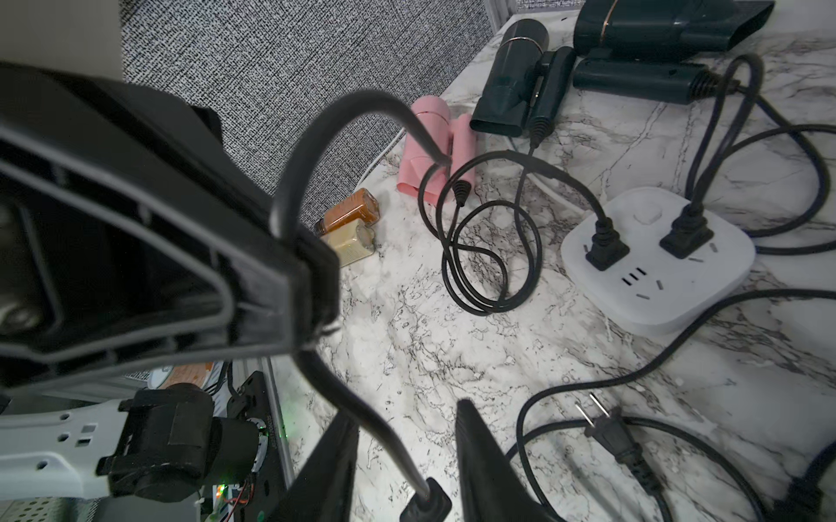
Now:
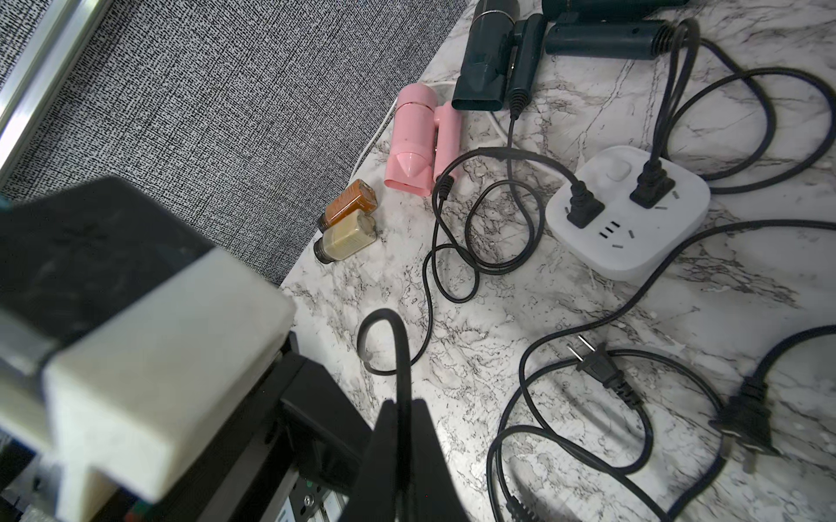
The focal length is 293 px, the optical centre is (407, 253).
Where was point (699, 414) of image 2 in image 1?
[732, 515]
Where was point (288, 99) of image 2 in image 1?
[303, 99]
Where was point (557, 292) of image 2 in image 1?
[567, 339]
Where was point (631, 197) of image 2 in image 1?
[661, 244]
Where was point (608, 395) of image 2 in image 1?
[619, 471]
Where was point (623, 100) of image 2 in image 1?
[653, 141]
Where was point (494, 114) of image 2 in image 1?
[513, 140]
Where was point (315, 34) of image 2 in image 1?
[339, 38]
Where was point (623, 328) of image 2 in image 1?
[642, 392]
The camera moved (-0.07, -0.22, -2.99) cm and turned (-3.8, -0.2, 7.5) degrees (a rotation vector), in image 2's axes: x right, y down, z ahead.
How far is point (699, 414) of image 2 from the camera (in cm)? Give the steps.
In image 1: (732, 515)
Lens distortion: small, but non-square pixels can throw off triangulation
Depth by eye ≈ 20.8 cm
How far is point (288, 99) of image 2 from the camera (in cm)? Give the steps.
In image 1: (303, 99)
Lens distortion: small, but non-square pixels can throw off triangulation
Depth by eye ≈ 53.5 cm
